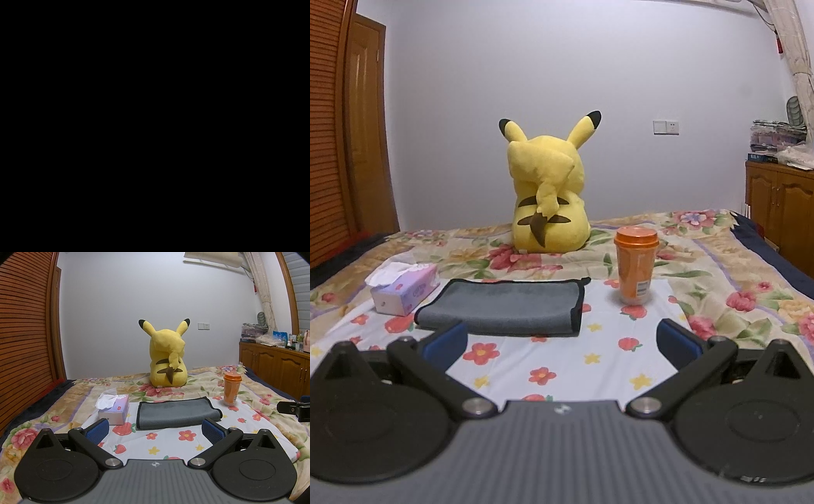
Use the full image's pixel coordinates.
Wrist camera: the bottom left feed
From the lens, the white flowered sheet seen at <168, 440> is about 15.8 in away.
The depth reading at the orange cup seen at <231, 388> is 21.2 in.
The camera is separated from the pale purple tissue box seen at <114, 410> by 18.6 in.
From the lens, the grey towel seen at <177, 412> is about 21.0 in away.
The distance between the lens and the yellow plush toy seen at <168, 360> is 31.9 in.
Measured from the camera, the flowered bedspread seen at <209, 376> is 39.9 in away.
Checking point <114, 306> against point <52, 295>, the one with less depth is point <52, 295>.
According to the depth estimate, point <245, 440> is 3.3 in from the camera.
